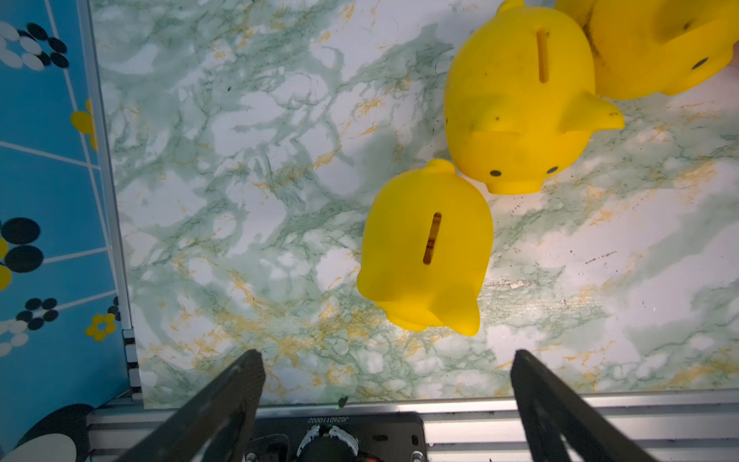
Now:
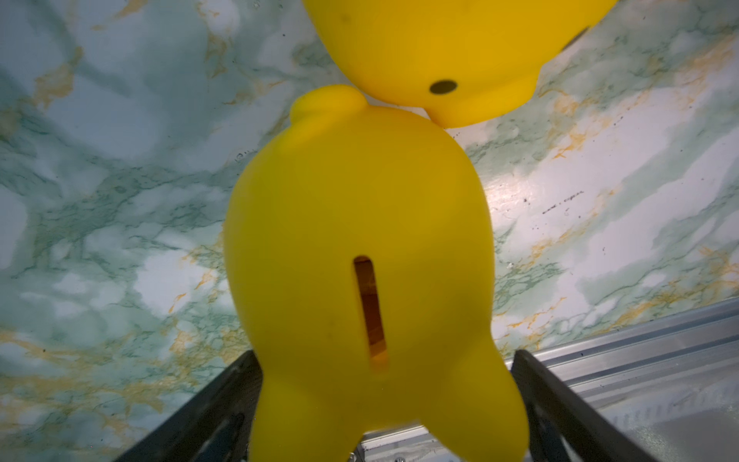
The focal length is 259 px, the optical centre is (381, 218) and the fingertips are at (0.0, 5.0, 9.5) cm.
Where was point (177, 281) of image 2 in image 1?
[340, 268]
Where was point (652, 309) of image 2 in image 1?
[709, 375]
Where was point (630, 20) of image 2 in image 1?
[631, 149]
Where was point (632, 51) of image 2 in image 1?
[637, 166]
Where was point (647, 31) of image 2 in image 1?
[645, 156]
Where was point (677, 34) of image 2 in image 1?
[668, 158]
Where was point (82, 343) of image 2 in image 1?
[274, 299]
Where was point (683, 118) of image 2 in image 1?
[689, 209]
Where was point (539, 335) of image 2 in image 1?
[594, 375]
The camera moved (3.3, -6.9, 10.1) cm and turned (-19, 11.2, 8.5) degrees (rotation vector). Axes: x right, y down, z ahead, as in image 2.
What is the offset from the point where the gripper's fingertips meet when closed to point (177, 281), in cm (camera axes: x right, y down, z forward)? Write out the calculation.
Match in image 1: (340, 268)
Lens distortion: small
With the camera's turn undone = (340, 268) rotated by (19, -11.2, -8.5) degrees = (288, 191)
Shift in x = 288 - 177 = 111 px
Pixels from centre = 288 - 381 = -93 px
Depth = (focal length * move right - pixels from centre * move ahead) / shift = (259 * 3.3 - (-93) * 10.1) / 111 = (854.7 - (-939.3)) / 111 = 1794 / 111 = 16.2 cm
Right of the camera ≈ -12.8 cm
Down from the camera ≈ 3.7 cm
Offset = (right, down, depth) - fingertips = (-12.8, 3.7, 16.2) - (0.0, 5.0, 9.5) = (-12.8, -1.3, 6.7) cm
Is that point where the fingertips would close? no
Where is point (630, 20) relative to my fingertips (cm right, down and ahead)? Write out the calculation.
Match in image 1: (631, 149)
Lens distortion: small
With the camera's turn undone = (631, 149) rotated by (19, -11.2, -8.5) degrees = (561, 29)
Shift in x = 561 - 630 = -69 px
Pixels from centre = 561 - 381 = 180 px
Depth = (focal length * move right - pixels from centre * move ahead) / shift = (259 * 3.3 - 180 * 10.1) / (-69) = (854.7 - 1818) / (-69) = -963.3 / (-69) = 14.0 cm
Right of the camera ≈ 13.5 cm
Down from the camera ≈ -10.1 cm
Offset = (right, down, depth) - fingertips = (13.5, -10.1, 14.0) - (0.0, 5.0, 9.5) = (13.5, -15.1, 4.5) cm
Is that point where the fingertips would close? no
